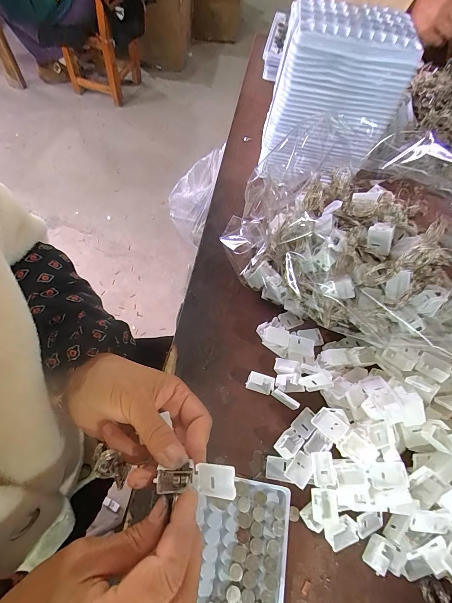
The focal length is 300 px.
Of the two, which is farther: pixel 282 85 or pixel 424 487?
pixel 282 85

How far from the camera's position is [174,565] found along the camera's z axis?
144mm

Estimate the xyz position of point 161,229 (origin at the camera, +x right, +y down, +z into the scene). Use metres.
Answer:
(-0.276, -0.295, 1.251)

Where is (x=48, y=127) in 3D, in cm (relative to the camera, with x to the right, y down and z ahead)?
(-84.9, -81.6, 142.7)

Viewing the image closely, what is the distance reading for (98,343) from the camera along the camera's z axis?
9.46 inches

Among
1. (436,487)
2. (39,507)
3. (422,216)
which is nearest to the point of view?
(39,507)

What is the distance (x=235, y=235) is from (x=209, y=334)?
0.13m

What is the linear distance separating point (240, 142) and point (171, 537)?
19.51 inches

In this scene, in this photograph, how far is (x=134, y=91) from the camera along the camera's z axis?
1694 millimetres

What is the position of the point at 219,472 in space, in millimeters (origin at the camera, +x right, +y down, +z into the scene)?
(-5, 113, 191)

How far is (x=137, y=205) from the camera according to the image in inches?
51.16

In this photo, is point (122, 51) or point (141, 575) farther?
point (122, 51)

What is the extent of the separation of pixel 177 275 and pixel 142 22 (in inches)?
51.59

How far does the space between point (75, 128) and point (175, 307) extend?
40.70 inches

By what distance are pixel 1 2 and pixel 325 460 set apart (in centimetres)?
214.7

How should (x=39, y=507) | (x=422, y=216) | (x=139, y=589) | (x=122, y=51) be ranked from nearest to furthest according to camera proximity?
1. (x=139, y=589)
2. (x=39, y=507)
3. (x=422, y=216)
4. (x=122, y=51)

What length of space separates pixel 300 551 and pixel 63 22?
1954 mm

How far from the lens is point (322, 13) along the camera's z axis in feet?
1.05

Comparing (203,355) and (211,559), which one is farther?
(203,355)

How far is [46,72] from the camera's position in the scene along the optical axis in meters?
1.58

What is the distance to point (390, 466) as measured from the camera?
25.2cm

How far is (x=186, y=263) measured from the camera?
1.18m

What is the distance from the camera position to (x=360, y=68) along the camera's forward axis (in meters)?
0.32
